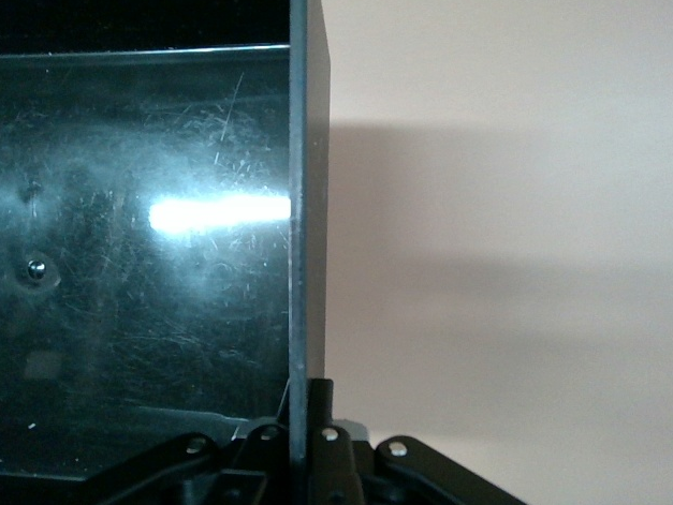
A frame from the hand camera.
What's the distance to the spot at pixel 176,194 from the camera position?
It's 19.9 centimetres away.
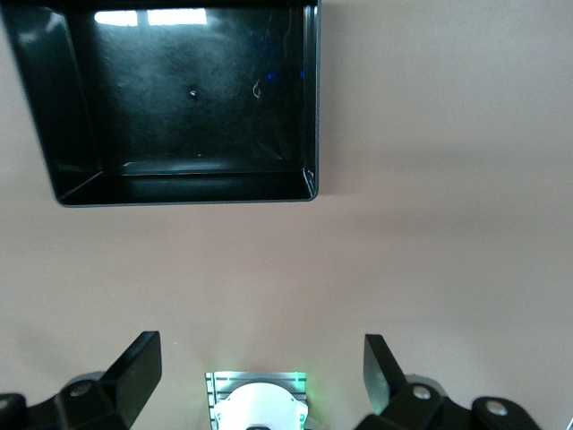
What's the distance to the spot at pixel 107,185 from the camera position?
It's 48.3 centimetres away.
